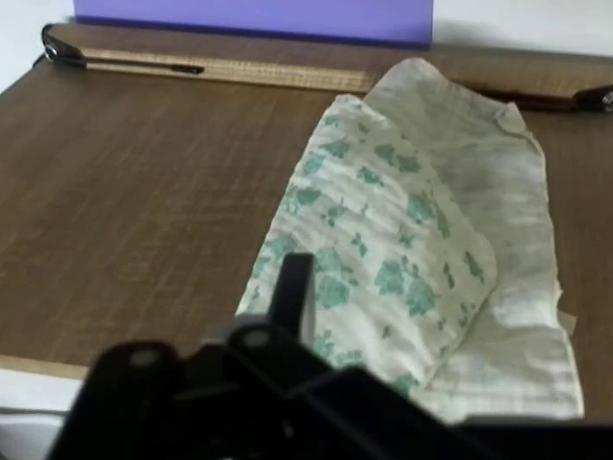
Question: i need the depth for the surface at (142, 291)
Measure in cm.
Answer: 28.2 cm.

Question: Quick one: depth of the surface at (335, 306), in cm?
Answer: 24.6 cm.

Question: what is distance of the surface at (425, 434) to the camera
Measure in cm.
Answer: 8.4 cm.

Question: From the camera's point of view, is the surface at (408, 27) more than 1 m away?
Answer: No.

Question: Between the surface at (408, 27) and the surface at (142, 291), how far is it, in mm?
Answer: 255 mm.

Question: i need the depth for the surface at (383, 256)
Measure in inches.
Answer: 10.0 in.

